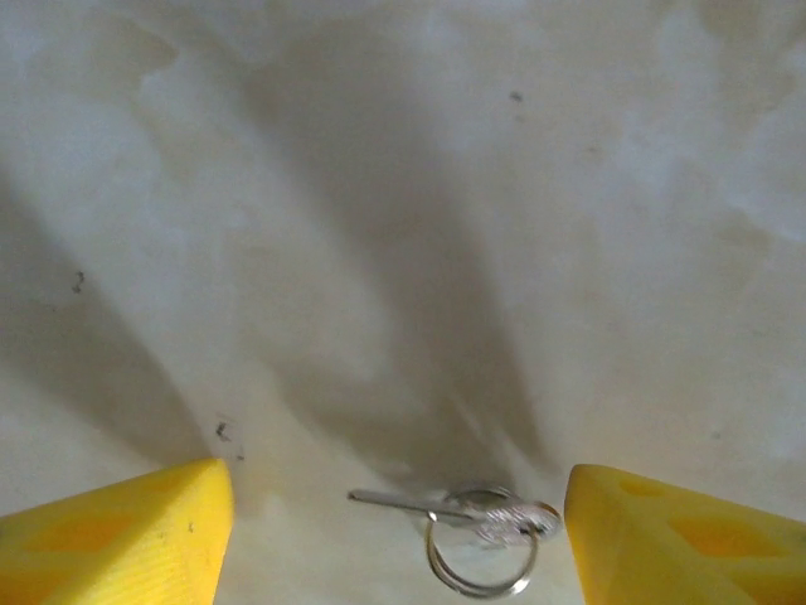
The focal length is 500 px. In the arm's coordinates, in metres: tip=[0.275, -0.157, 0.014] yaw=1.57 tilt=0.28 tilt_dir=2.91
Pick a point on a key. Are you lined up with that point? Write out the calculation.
Key: at (460, 508)
Spot straight below the gripper: (398, 482)
Error right in the image ≈ 0.012 m
Error up in the image ≈ -0.006 m
Image right, in the arm's axes = (cos(yaw), sin(yaw)) = (cos(1.57), sin(1.57)) = (0.001, 1.000)
Image up, in the arm's axes = (-sin(yaw), cos(yaw)) = (-1.000, 0.001)
Move = error right × image right + error up × image up = 0.012 × (0.001, 1.000) + (-0.006) × (-1.000, 0.001) = (0.006, 0.012) m
Goal = tip + move = (0.275, -0.157) + (0.006, 0.012) = (0.281, -0.145) m
Length of the move = √(0.006² + 0.012²) = 0.013 m
Lined up (within 0.02 m)? 0.013 < 0.02, so yes
